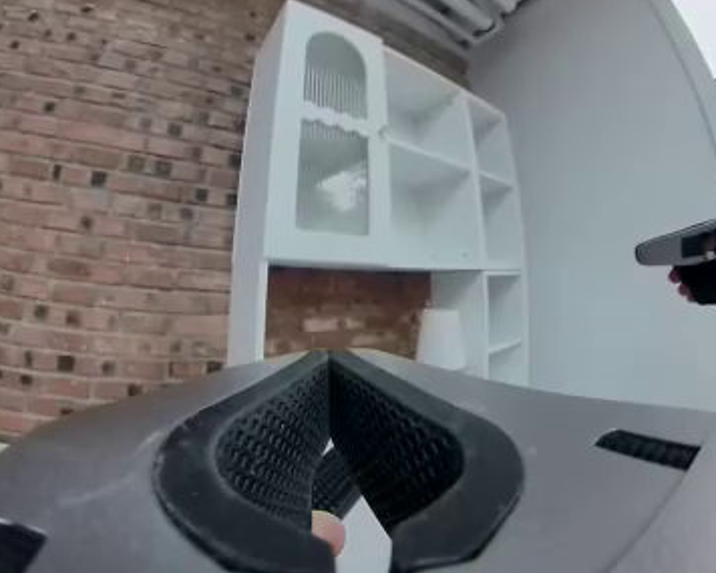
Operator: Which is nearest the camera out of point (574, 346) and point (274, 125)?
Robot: point (274, 125)
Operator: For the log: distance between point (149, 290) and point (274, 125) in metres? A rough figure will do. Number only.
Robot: 0.52
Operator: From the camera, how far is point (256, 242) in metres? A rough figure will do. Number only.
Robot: 0.57
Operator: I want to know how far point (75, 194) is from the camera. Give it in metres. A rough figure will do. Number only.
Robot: 0.55
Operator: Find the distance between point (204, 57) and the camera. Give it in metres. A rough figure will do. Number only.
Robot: 0.68
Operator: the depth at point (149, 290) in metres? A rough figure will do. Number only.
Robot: 0.68
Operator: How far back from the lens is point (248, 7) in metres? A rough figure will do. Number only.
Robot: 0.74
